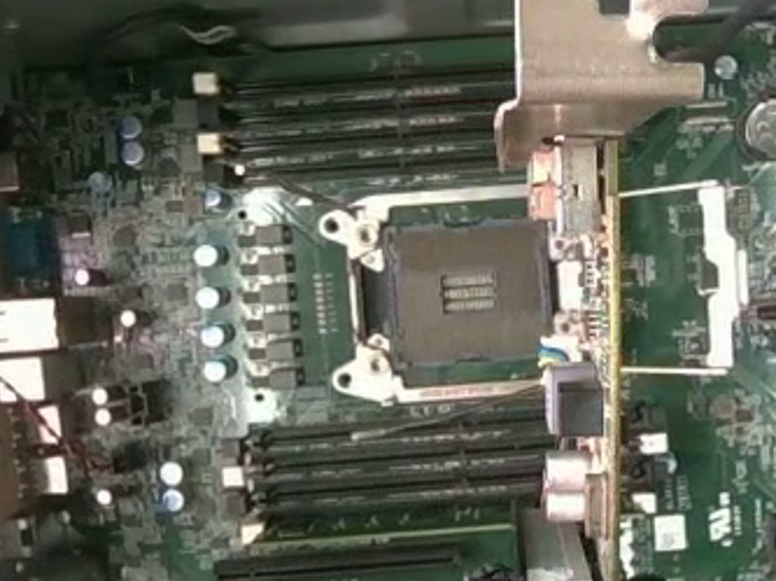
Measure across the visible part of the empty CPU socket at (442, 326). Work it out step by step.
True span ~ 7.5 cm
Edges: (433, 193), (448, 400)
Span in the image = sqrt((448 - 433)**2 + (400 - 193)**2) = 208 px
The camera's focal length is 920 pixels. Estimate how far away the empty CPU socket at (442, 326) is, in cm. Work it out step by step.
Distance = focal length * true span / span in the image = 920 * 7.5 / 208 = 33.2 cm
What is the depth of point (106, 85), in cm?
32.7
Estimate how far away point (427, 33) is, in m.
0.327
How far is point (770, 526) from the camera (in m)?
0.342
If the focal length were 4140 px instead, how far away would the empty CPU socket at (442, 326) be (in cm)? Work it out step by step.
Distance = focal length * true span / span in the image = 4140 * 7.5 / 208 = 149.3 cm
